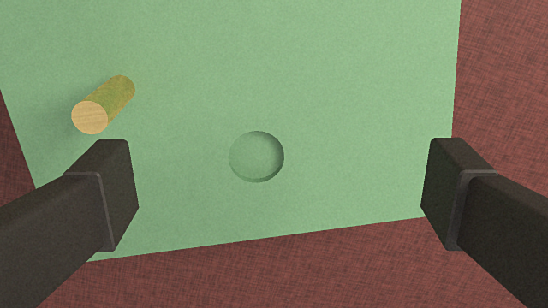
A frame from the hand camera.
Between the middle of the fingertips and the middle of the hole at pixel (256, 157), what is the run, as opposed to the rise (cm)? 2.9
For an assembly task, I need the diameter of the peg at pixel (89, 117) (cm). 1.2
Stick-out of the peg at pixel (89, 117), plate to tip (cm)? 4.4
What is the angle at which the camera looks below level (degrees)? 67
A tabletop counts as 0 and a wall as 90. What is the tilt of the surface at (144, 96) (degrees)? 0
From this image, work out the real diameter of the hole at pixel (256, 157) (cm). 2.8
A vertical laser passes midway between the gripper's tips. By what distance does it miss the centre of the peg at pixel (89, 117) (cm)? 6.4
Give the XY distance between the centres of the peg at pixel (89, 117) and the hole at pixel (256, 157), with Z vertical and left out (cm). 7.0
